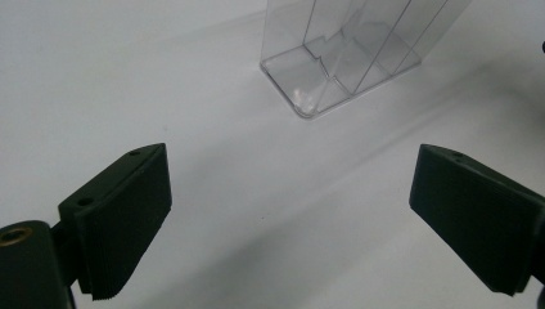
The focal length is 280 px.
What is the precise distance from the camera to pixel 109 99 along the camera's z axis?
6.80 inches

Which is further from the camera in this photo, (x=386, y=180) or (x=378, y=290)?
(x=386, y=180)

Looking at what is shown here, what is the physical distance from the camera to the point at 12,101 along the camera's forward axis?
16.4cm

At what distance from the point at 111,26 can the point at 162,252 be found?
168 mm

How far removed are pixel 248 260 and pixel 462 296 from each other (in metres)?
0.11

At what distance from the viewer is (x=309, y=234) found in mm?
150

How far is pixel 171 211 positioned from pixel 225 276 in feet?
0.14

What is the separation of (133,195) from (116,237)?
11 millimetres

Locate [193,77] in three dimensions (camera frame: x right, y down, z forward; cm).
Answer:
(-5.4, -5.2, 18.9)

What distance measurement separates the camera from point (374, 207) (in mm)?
162

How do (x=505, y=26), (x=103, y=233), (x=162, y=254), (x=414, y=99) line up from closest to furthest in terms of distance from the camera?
(x=103, y=233)
(x=162, y=254)
(x=414, y=99)
(x=505, y=26)

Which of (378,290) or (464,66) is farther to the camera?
(464,66)

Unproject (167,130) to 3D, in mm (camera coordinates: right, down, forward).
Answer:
(-63, -15, 168)

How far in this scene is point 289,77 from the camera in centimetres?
19.5

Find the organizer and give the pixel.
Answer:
(334, 61)

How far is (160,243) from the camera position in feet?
0.45

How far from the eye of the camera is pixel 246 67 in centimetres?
20.0

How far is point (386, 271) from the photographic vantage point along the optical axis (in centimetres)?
14.7
